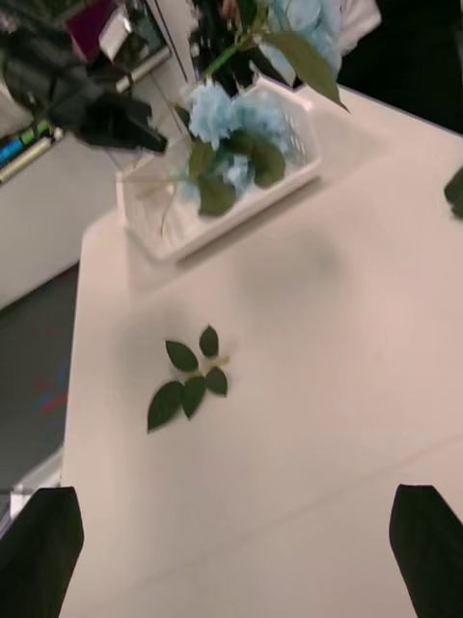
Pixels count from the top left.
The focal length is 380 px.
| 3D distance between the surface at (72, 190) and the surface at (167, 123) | 2 feet |
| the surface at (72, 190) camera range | 8 feet |
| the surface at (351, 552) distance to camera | 1 foot |
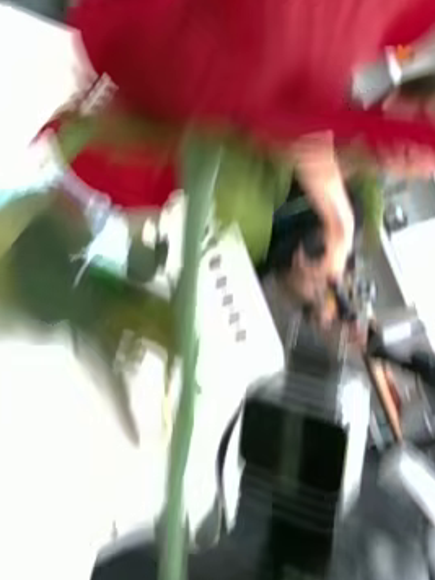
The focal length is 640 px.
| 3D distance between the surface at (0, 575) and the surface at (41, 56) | 2 feet |
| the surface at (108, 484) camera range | 2 feet |
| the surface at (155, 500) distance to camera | 2 feet |
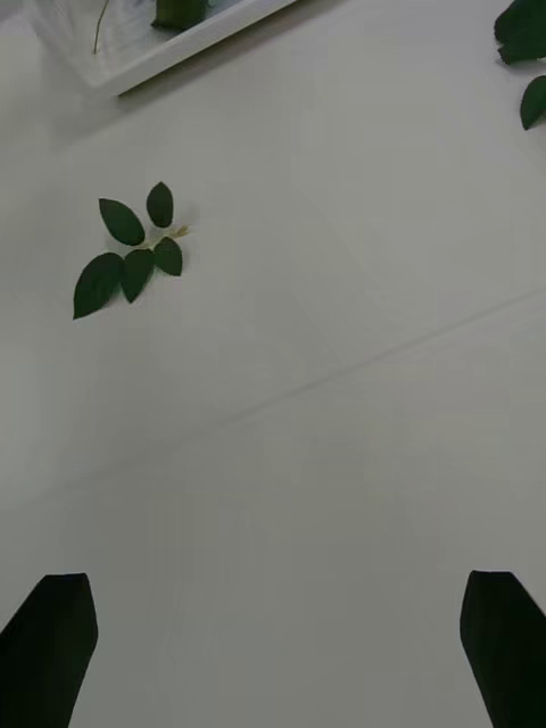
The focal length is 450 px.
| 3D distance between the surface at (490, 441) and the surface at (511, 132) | 1 foot |
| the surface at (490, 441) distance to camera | 1 foot |
